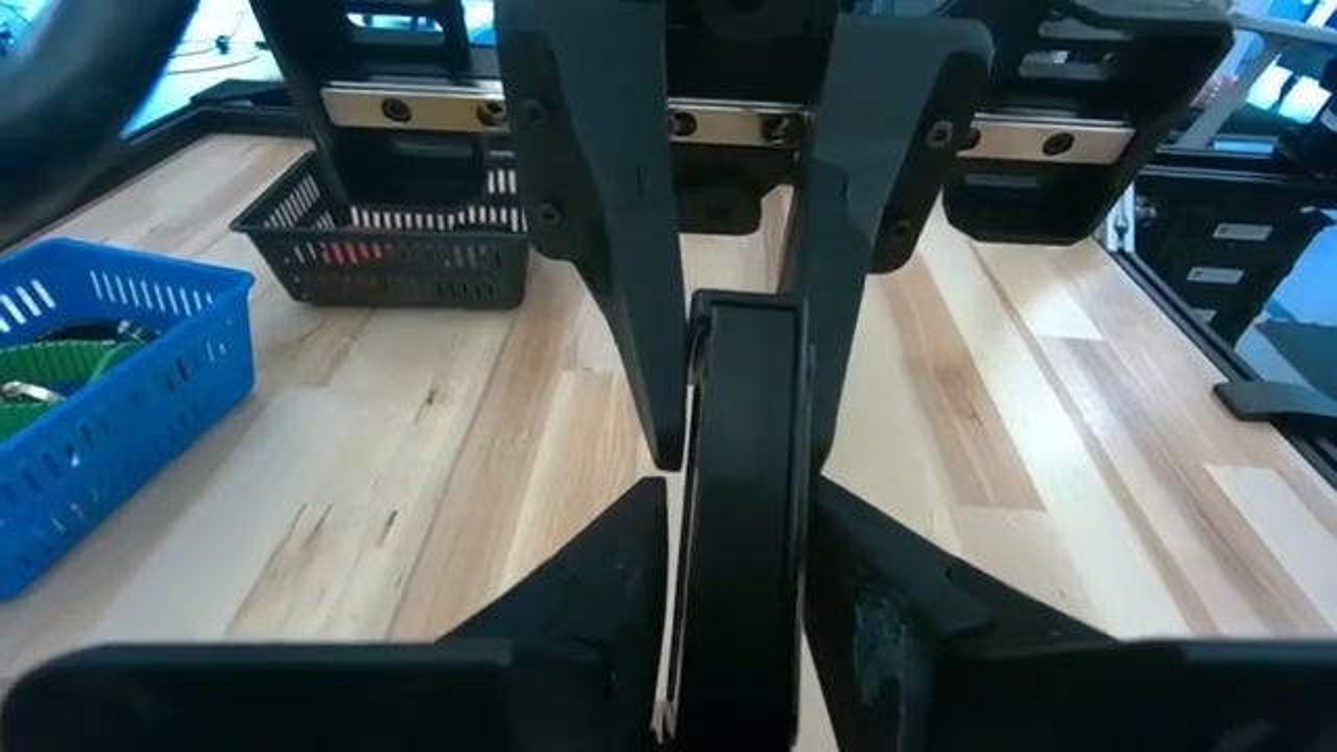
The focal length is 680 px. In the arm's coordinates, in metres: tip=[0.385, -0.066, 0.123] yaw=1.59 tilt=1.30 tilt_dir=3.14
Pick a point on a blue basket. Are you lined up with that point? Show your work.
Blue basket: at (99, 445)
Going straight down, the gripper lands at: (735, 500)
Offset right in the picture ≈ -0.213 m
Offset up in the picture ≈ 0.106 m
Picture right, in the arm's axes = (cos(yaw), sin(yaw)) = (cos(1.59), sin(1.59)) = (-0.019, 1.000)
Picture up, in the arm's axes = (-sin(yaw), cos(yaw)) = (-1.000, -0.019)
Move = offset right × picture right + offset up × picture up = -0.213 × (-0.019, 1.000) + 0.106 × (-1.000, -0.019) = (-0.102, -0.215) m
New position = tip + move = (0.385, -0.066) + (-0.102, -0.215) = (0.283, -0.281) m
Distance to move = √((-0.102)² + (-0.215)²) = 0.238 m
Lined up (within 0.02 m)? 0.238 ≥ 0.02, so no
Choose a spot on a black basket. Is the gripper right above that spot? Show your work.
Black basket: at (349, 253)
Going straight down, the gripper lands at: (735, 500)
Offset right in the picture ≈ -0.174 m
Offset up in the picture ≈ 0.246 m
Picture right, in the arm's axes = (cos(yaw), sin(yaw)) = (cos(1.59), sin(1.59)) = (-0.019, 1.000)
Picture up, in the arm's axes = (-sin(yaw), cos(yaw)) = (-1.000, -0.019)
Move = offset right × picture right + offset up × picture up = -0.174 × (-0.019, 1.000) + 0.246 × (-1.000, -0.019) = (-0.243, -0.179) m
New position = tip + move = (0.385, -0.066) + (-0.243, -0.179) = (0.142, -0.245) m
Distance to move = √((-0.243)² + (-0.179)²) = 0.302 m
Lined up (within 0.02 m)? 0.302 ≥ 0.02, so no
